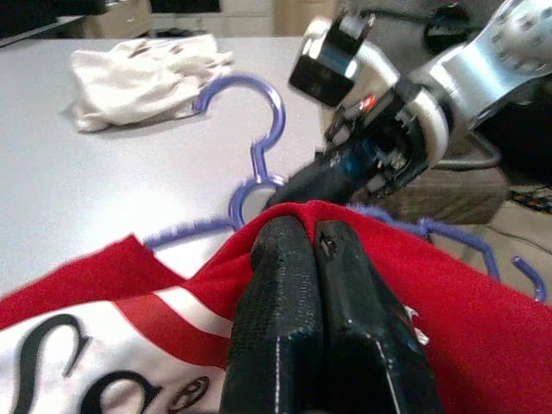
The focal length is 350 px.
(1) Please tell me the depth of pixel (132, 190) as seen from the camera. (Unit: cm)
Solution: 33.3 cm.
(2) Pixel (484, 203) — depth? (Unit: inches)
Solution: 31.8 in.
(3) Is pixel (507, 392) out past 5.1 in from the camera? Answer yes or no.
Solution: No.
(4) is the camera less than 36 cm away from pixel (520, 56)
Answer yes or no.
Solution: Yes.
